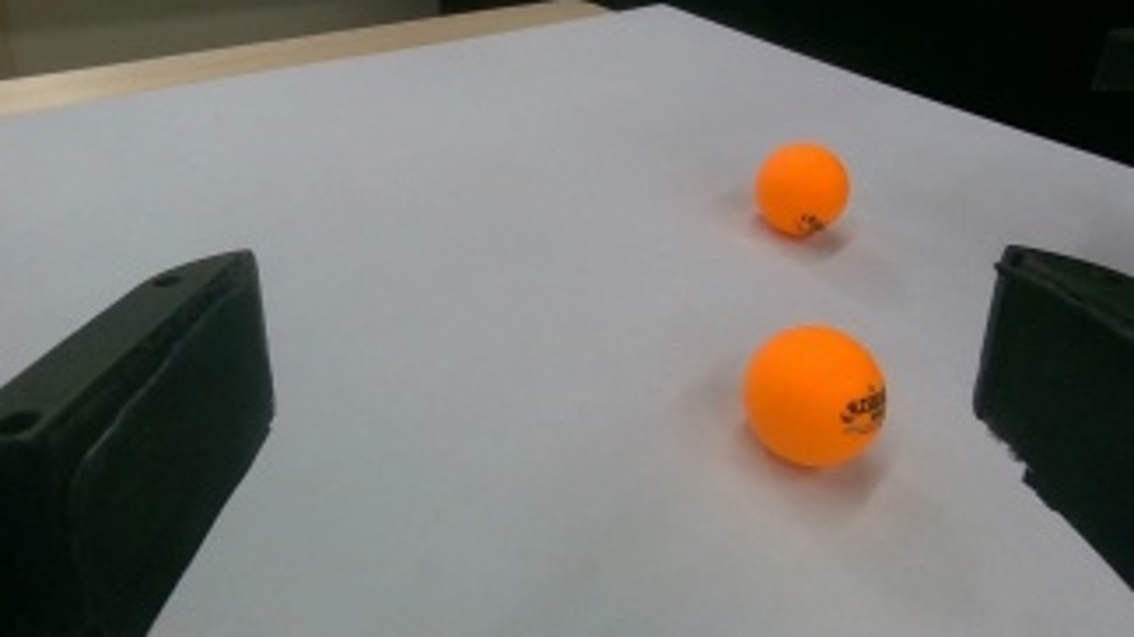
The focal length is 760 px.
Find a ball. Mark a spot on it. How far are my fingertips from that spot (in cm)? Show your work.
Where the fingertips would meet: pixel (615, 274), depth ≈ 11.2 cm
Ball: pixel (817, 383), depth ≈ 20.3 cm
Ahead = object depth - fingertip depth = 20.3 - 11.2 = 9.1 cm
Right of the fingertips ≈ 6.3 cm
Down from the fingertips ≈ 3.5 cm
Total distance = sqrt(ahead^2 + right^2 + down^2) = sqrt(9.1^2 + 6.3^2 + 3.5^2) = 11.6 cm
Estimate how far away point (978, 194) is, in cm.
39.9
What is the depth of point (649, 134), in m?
0.41
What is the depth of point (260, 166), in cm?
33.3
